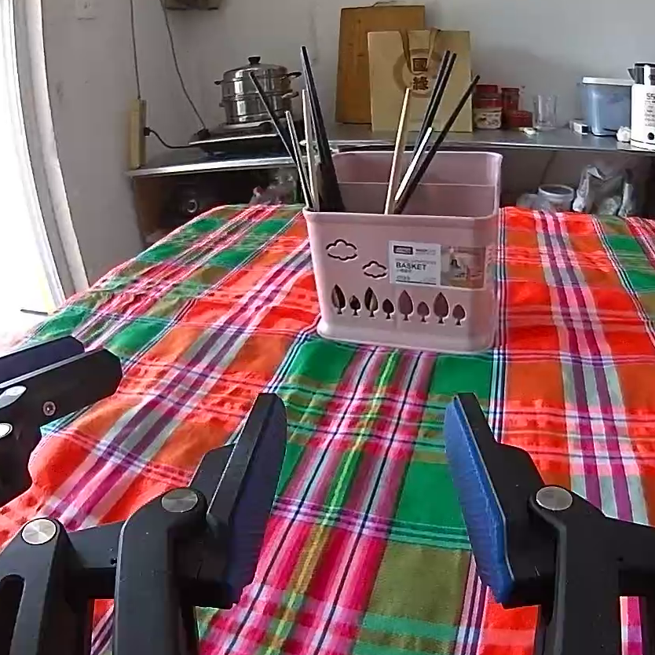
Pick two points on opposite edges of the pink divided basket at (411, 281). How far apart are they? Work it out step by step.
Actual size ≈ 14.3 cm
Edges: (311, 248), (496, 253)
Apparent size = √((496 − 311)² + (253 − 248)²) = 185 px
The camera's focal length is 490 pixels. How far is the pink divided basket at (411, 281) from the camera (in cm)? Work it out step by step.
Distance from the camera = focal length × actual size / apparent size = 490 × 14.3 / 185 = 37.9 cm
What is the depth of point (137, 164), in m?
1.495
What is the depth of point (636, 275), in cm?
46.8
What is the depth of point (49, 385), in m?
0.136
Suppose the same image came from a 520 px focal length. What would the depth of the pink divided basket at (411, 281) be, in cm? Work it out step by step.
Distance from the camera = focal length × actual size / apparent size = 520 × 14.3 / 185 = 40.2 cm
